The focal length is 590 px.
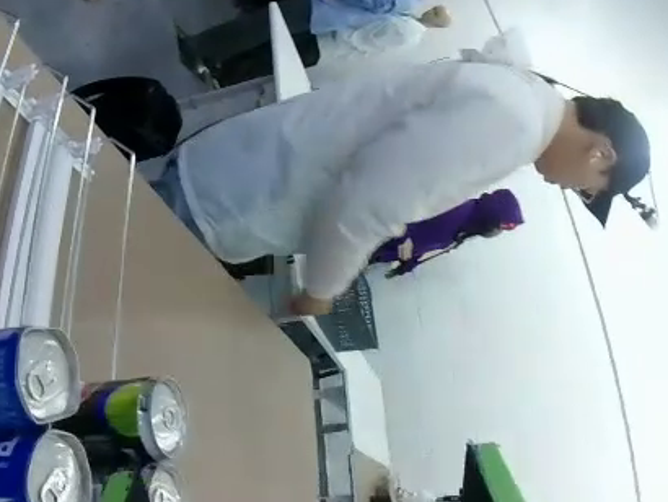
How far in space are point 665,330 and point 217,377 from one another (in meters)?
4.09

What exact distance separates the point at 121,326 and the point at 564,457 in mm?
3969

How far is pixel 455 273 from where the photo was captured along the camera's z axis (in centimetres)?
470.0

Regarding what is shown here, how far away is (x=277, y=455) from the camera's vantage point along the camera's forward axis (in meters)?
1.04

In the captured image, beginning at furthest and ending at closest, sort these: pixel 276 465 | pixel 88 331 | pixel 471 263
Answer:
1. pixel 471 263
2. pixel 276 465
3. pixel 88 331

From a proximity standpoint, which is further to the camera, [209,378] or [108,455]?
[209,378]

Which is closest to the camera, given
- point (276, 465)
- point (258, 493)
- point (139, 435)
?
point (139, 435)

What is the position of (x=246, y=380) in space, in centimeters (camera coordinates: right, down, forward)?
(-14.4, 21.4, 95.0)

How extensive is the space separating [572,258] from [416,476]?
2.10 meters

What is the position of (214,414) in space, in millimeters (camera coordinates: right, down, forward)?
(-168, 229, 792)

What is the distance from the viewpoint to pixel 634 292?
413.3cm

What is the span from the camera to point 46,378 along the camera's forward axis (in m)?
0.26

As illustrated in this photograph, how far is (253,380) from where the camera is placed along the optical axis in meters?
0.99

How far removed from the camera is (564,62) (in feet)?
16.76

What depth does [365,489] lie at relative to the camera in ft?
9.53

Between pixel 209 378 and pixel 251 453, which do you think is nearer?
pixel 209 378

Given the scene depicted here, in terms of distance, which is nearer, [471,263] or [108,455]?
[108,455]

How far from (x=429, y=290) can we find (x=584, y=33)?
2.98 m

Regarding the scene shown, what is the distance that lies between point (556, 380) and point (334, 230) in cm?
364.4

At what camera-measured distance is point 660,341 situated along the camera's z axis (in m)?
3.90

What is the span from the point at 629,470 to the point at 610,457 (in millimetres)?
176

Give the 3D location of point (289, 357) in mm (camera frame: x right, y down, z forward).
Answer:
(-94, 226, 1233)

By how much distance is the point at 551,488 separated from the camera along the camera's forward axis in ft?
12.28
